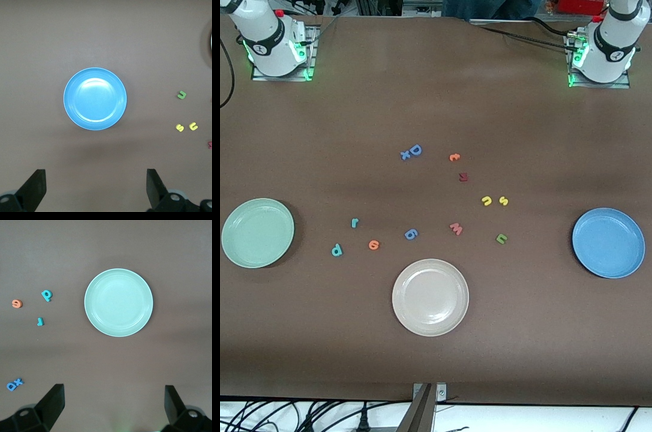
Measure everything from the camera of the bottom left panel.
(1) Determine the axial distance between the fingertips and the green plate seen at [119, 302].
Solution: 36.2 cm or so.
